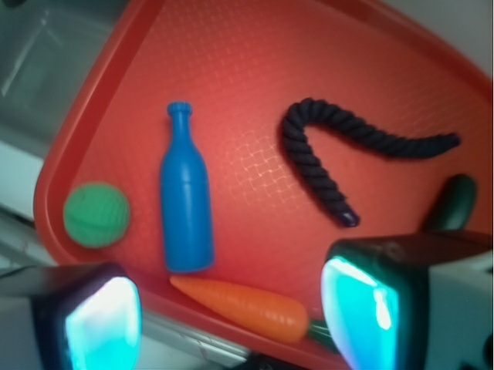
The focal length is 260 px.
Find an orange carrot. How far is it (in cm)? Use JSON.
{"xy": [272, 315], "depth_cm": 15.5}
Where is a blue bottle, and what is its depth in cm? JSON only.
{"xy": [186, 203], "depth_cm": 15.7}
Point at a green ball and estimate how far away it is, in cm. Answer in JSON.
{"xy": [96, 208], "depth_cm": 15.5}
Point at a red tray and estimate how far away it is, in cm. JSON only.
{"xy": [242, 59], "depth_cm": 19.0}
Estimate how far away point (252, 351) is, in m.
0.168
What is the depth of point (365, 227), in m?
0.185
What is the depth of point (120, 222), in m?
0.159
